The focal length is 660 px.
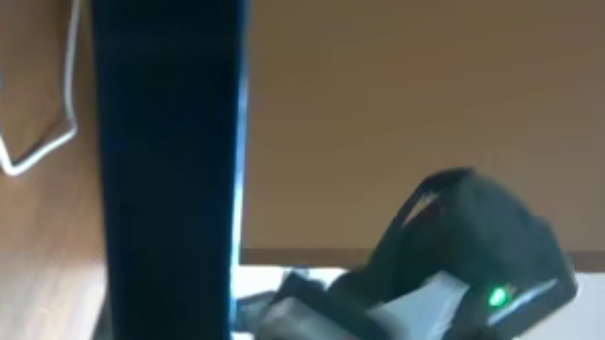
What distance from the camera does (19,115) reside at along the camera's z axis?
0.632 metres

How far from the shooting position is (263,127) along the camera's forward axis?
91.3cm

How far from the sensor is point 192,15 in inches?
1.81

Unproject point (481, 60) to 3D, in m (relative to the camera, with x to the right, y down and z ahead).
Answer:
(0.222, -0.139, 0.888)

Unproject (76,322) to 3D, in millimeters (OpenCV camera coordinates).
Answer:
(-272, 184, 760)

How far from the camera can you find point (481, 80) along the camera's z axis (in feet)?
2.954

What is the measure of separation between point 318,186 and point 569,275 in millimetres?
679

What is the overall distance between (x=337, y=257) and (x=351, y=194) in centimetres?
10.6

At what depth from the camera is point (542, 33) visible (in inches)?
34.65

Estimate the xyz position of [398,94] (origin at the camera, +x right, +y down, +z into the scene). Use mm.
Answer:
(120, -98, 901)

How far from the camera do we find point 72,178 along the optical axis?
0.777 meters

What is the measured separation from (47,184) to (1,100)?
0.439ft

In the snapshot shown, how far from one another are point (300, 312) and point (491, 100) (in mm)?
757

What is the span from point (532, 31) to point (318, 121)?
285mm

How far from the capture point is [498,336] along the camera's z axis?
305 millimetres

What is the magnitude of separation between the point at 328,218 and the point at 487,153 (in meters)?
0.234

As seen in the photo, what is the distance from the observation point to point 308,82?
0.886 metres

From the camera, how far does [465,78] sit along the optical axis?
2.944ft
